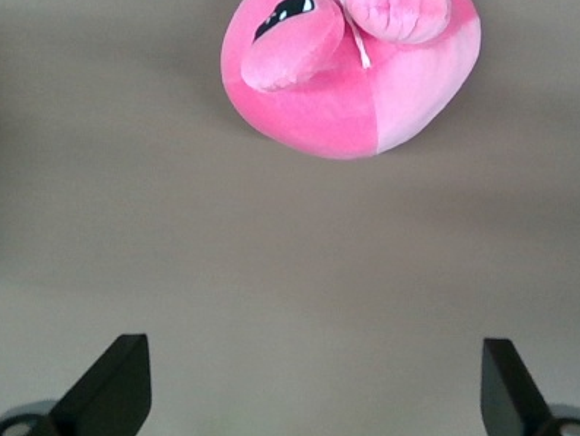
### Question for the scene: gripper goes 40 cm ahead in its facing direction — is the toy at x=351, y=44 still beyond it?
No

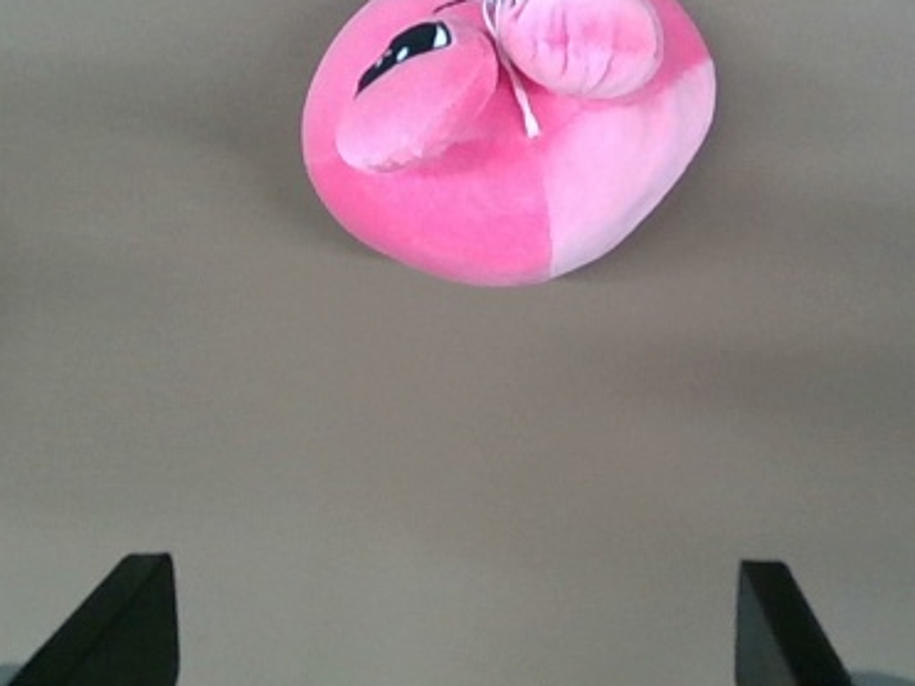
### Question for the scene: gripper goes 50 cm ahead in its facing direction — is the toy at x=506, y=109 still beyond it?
No

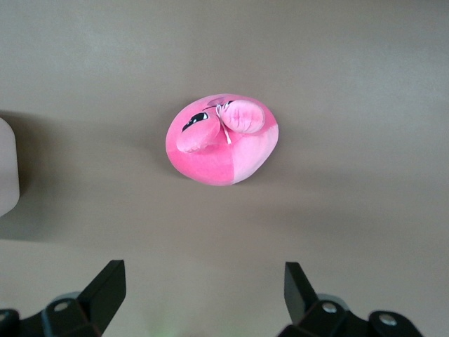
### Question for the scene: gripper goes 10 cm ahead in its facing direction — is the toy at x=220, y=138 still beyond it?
Yes

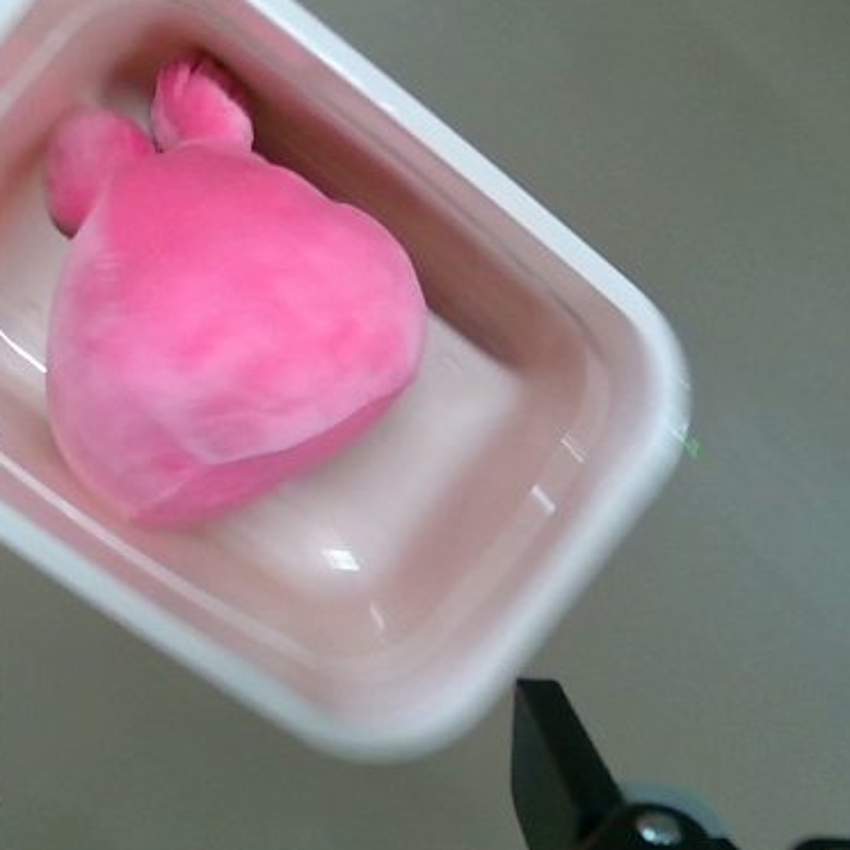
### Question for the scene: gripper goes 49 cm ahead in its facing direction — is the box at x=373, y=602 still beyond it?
No

